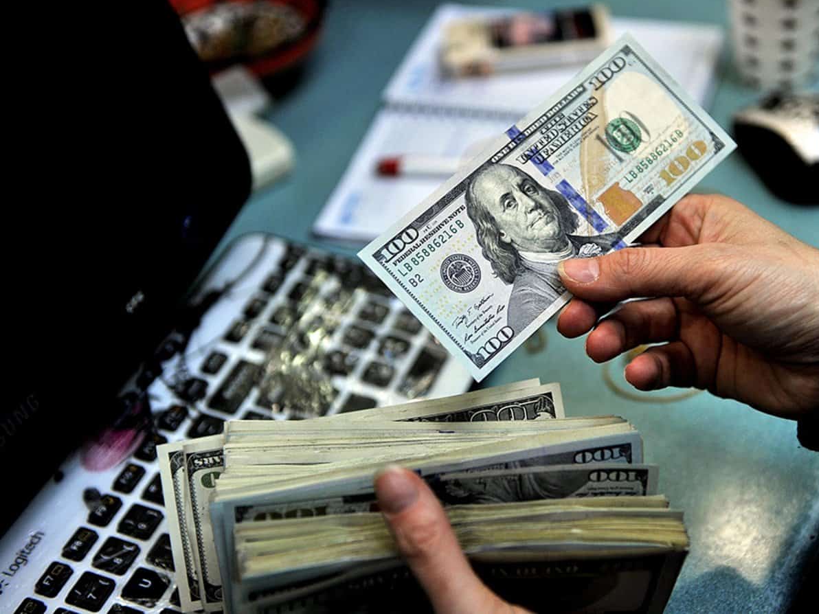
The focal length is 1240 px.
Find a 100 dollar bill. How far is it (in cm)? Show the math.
Pixel: (547, 202)
Edges: (415, 312), (681, 91)
Size in the image = √((681 − 415)² + (312 − 91)²) = 346 px
True size ≈ 15.5 cm
Distance from the camera = focal length × true size ÷ size in the image = 1240 × 15.5 ÷ 346 = 55.5 cm
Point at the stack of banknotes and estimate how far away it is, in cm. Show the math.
Pixel: (470, 459)
Edges: (170, 512), (681, 512)
Size in the image = 681 − 170 = 511 px
True size ≈ 19.2 cm
Distance from the camera = focal length × true size ÷ size in the image = 1240 × 19.2 ÷ 511 = 46.6 cm
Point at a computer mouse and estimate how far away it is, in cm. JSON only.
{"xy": [800, 147], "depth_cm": 64.9}
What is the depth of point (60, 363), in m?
0.54
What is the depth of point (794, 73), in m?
0.72
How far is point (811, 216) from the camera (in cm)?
66.4
